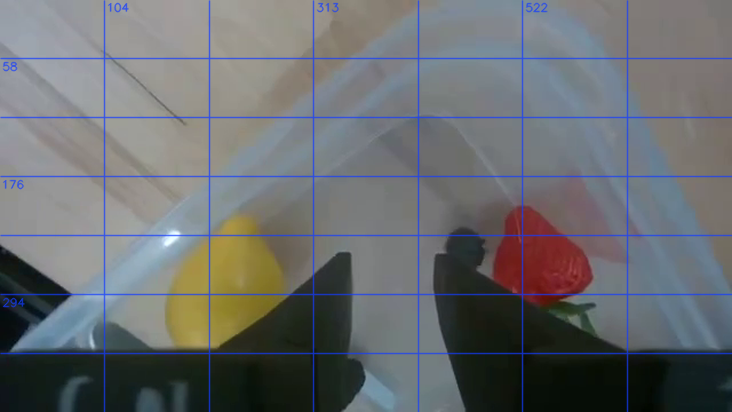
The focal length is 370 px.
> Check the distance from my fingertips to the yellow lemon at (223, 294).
66 mm
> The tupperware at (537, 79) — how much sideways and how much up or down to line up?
45 mm right, then 52 mm up
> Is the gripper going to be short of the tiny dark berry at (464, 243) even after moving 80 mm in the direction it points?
no
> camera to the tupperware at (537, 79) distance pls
121 mm
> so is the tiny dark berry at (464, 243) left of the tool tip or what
no
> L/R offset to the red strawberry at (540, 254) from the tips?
46 mm right
